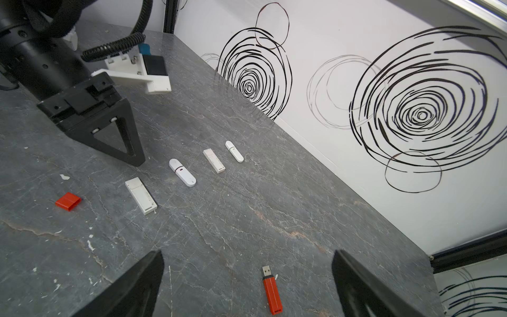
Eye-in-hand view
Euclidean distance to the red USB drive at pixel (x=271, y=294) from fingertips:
19.5 centimetres
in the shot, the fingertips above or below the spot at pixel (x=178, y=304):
above
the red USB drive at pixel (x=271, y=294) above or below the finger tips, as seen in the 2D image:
below
